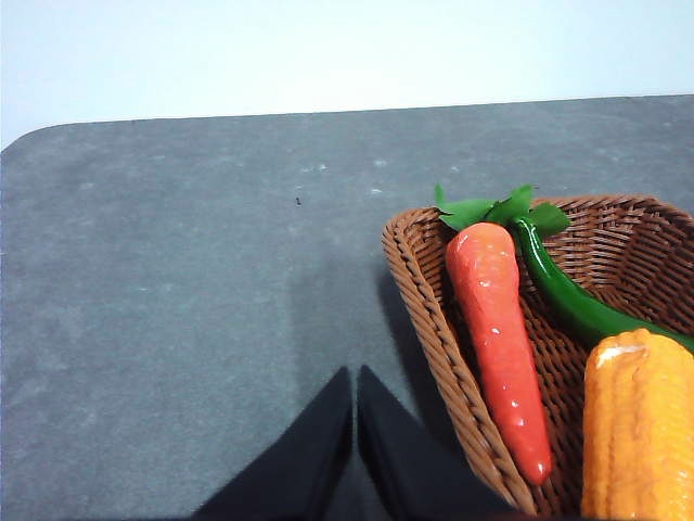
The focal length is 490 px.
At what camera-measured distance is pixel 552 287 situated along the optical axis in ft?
0.964

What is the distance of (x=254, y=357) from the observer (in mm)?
299

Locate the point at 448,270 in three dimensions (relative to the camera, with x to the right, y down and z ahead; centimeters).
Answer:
(5.2, 0.7, 29.2)

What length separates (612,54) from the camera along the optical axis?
73.8 cm

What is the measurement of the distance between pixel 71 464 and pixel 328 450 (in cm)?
21.6

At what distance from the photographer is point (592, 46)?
0.726 meters

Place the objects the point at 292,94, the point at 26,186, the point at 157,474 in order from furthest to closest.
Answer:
the point at 292,94 > the point at 26,186 > the point at 157,474

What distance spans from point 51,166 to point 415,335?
1.554ft

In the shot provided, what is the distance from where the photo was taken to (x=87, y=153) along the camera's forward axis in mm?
586

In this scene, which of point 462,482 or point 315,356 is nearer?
point 462,482

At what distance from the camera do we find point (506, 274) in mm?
269

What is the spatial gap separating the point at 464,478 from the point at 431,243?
246 mm

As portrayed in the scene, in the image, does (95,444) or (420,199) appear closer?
(95,444)

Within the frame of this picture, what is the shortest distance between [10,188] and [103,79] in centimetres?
22.2

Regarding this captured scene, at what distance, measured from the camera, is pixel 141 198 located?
0.482 m

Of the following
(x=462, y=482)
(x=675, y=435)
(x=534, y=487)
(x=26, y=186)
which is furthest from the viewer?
(x=26, y=186)

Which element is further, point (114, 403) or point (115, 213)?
point (115, 213)

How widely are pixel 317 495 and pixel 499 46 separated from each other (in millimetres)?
746

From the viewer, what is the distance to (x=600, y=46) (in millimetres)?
727

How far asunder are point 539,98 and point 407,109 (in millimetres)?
208

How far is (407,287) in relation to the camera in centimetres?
25.0

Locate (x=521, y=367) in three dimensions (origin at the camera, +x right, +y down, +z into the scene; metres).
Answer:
(0.076, 0.051, 0.235)

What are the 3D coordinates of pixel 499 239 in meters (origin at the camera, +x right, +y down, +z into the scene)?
(0.078, -0.012, 0.279)
